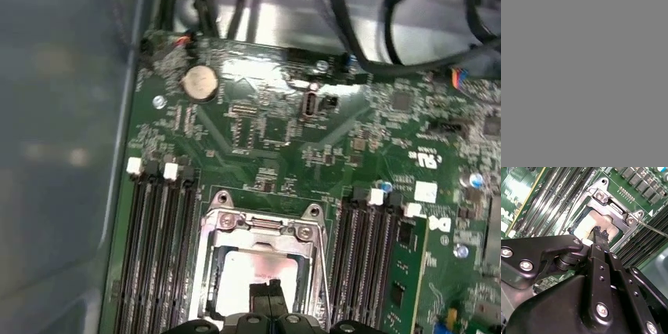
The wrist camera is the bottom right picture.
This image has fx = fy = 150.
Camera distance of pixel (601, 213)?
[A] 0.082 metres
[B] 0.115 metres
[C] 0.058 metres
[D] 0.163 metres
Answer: [D]
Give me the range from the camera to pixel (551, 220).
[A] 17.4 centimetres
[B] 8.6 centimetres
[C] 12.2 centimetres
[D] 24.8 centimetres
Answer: [A]
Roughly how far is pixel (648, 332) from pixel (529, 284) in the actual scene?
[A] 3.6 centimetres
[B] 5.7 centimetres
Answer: [B]
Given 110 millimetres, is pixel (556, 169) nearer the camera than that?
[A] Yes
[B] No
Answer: [B]
